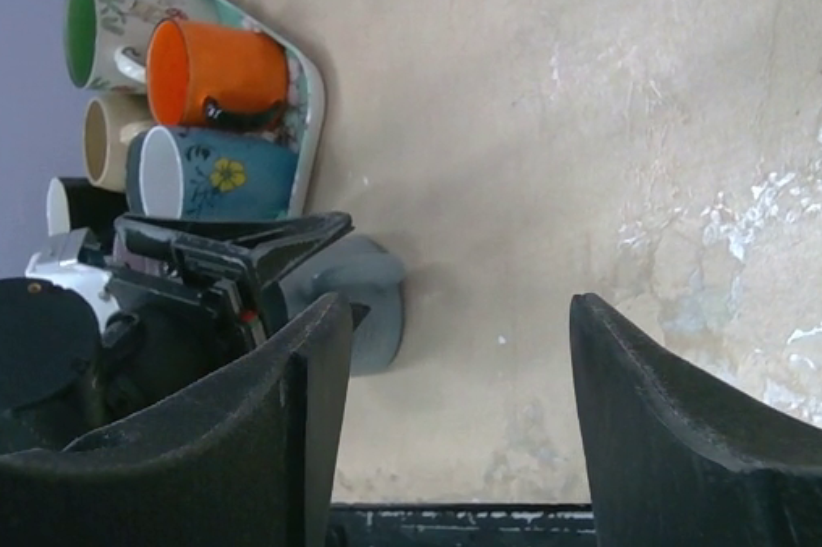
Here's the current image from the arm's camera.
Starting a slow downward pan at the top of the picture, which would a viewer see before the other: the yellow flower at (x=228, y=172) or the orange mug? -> The orange mug.
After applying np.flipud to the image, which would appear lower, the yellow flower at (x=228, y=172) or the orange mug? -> The orange mug.
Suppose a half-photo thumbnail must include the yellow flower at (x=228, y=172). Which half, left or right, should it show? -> Left.
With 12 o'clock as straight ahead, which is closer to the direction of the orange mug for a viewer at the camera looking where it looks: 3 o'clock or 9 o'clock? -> 9 o'clock.
